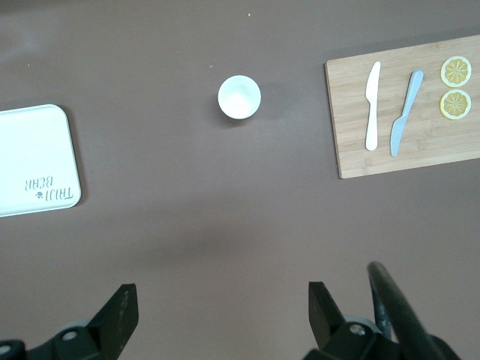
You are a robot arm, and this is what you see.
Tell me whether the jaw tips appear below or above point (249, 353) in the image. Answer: Above
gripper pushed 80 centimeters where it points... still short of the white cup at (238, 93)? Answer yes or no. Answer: No
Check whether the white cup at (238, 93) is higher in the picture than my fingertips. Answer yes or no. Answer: Yes
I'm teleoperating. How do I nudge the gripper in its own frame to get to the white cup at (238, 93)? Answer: 0.9 centimeters right; 18.0 centimeters up; 40.9 centimeters forward
